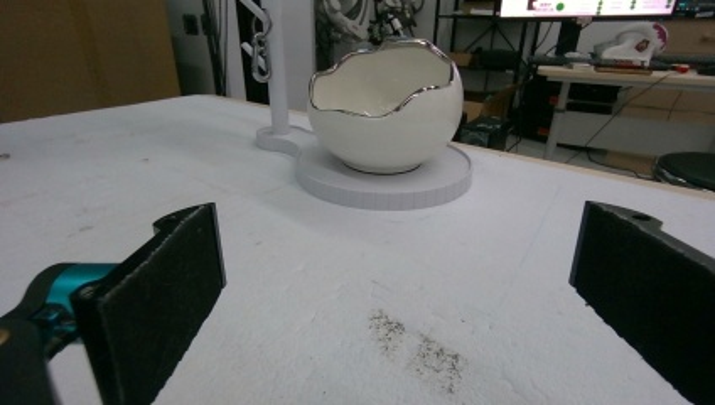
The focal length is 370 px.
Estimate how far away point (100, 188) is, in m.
0.32
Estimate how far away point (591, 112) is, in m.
1.68
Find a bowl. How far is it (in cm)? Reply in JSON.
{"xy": [385, 97], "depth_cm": 36.6}
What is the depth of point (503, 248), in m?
0.24
